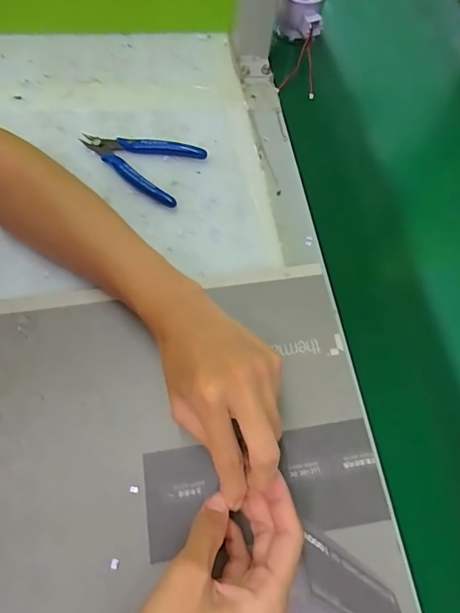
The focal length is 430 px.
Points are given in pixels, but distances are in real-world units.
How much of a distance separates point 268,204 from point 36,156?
0.21m

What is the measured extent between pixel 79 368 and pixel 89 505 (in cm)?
10.0

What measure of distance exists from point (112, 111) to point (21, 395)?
308 mm

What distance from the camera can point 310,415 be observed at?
1.085 ft

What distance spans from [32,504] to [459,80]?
702mm

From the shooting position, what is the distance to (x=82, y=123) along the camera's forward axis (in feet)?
1.46

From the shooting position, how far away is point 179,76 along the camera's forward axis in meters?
0.48

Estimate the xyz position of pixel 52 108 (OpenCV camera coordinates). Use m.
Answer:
(-0.188, -0.210, 0.455)

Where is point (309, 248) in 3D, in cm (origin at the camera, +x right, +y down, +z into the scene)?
(7.5, -5.5, 40.6)

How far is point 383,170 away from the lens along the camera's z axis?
60.9cm

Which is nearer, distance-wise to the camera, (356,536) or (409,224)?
(356,536)

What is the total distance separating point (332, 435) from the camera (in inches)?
12.83

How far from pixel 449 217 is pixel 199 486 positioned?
0.49 meters

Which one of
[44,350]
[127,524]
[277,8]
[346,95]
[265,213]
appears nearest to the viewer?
[127,524]

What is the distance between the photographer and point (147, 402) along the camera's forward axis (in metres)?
0.33

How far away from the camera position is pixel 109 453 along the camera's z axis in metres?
0.32

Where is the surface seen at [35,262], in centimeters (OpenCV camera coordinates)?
(-17.2, -3.8, 37.8)

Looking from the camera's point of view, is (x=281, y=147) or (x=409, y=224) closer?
(x=281, y=147)

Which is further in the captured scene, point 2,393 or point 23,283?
point 23,283

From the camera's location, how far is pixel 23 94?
0.46 meters

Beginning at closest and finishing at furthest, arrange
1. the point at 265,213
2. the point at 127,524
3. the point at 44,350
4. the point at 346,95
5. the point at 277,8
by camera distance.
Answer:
1. the point at 127,524
2. the point at 44,350
3. the point at 265,213
4. the point at 277,8
5. the point at 346,95

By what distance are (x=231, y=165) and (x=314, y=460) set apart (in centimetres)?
29.2

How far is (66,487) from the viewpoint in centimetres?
30.4
